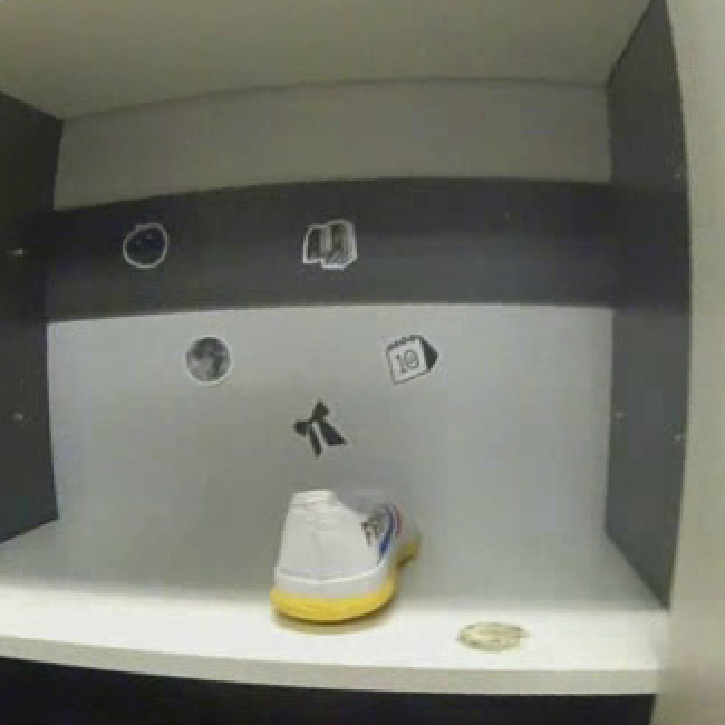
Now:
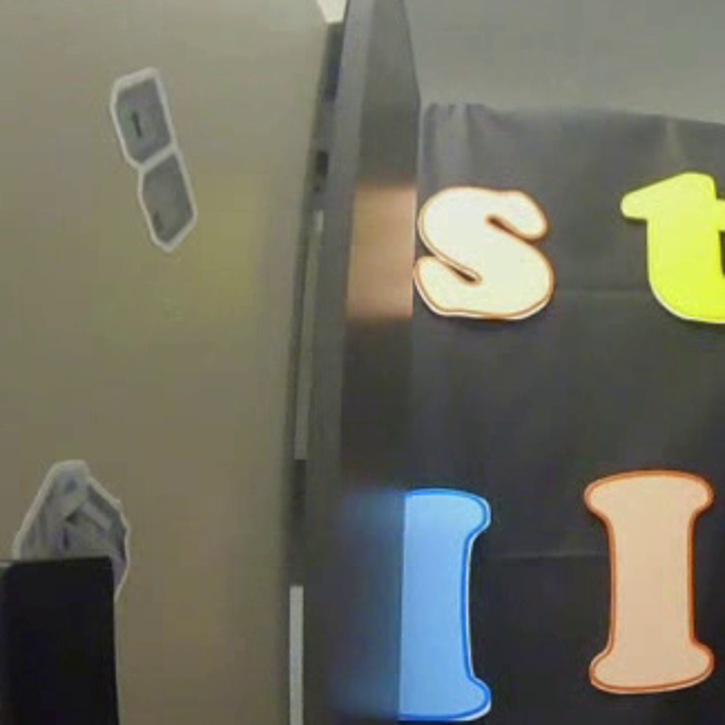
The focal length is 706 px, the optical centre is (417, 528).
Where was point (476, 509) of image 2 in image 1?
hidden
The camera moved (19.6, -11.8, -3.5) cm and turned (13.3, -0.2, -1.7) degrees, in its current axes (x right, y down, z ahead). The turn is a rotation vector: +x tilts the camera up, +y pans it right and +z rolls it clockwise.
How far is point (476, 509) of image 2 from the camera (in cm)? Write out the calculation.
In image 1: hidden, so can't triangulate
Depth: about 74.1 cm
